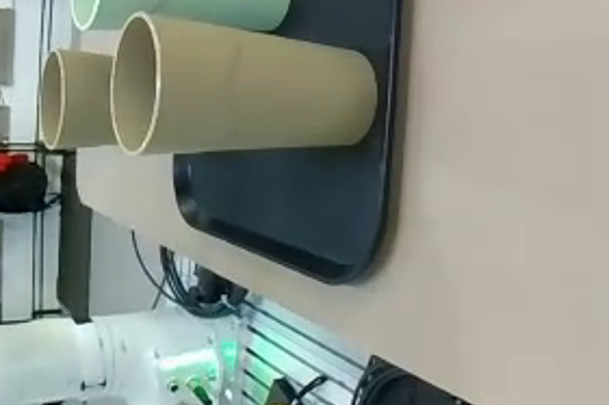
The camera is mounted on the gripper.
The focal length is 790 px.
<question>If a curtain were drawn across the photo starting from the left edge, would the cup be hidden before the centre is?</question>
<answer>Yes</answer>
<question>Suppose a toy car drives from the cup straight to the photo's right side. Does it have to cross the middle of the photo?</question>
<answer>Yes</answer>
